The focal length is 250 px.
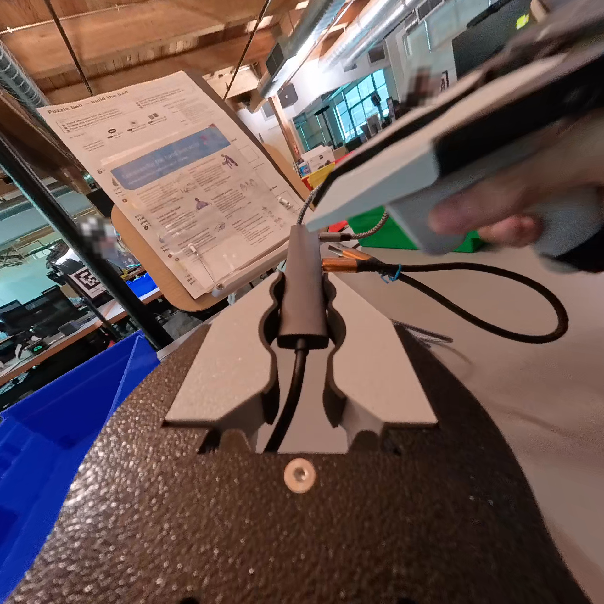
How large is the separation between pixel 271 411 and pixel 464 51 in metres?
7.661

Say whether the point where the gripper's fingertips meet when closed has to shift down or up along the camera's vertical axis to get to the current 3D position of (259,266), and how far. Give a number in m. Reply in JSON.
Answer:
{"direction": "up", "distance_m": 0.047}

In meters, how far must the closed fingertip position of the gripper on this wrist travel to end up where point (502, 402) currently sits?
0.177

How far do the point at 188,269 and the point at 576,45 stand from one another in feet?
1.438

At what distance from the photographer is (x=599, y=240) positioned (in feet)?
0.389

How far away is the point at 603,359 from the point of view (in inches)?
7.18

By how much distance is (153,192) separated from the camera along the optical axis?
439mm

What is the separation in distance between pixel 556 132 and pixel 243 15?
550.0 centimetres

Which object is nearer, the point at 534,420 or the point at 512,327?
the point at 534,420

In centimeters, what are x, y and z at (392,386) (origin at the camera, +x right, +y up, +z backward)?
(2.6, -2.4, -7.2)

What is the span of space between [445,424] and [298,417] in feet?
0.714

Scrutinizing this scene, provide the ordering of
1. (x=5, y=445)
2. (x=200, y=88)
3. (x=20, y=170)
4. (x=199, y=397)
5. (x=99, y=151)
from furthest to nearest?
1. (x=20, y=170)
2. (x=200, y=88)
3. (x=99, y=151)
4. (x=5, y=445)
5. (x=199, y=397)

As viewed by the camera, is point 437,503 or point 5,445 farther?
point 5,445

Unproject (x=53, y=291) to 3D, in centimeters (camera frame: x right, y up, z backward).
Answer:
(-221.9, 9.1, -226.7)

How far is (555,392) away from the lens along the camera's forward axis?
0.178m

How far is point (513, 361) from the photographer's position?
0.210 metres

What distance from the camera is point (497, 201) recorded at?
107 millimetres

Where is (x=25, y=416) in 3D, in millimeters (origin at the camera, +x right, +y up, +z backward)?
(-410, -170, -375)

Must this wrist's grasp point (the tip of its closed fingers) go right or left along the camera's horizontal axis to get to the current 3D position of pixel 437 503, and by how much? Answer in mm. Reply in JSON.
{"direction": "right", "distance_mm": 25}

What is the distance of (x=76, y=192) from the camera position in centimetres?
492.9

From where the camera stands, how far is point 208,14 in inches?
136.67

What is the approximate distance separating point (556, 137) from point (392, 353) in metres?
0.097

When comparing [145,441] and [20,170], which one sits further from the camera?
[20,170]

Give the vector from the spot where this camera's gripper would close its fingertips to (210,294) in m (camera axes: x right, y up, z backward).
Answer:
(-0.153, -0.002, -0.271)

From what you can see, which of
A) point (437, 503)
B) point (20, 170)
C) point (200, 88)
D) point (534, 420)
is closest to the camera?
point (437, 503)

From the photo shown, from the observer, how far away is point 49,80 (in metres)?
3.526
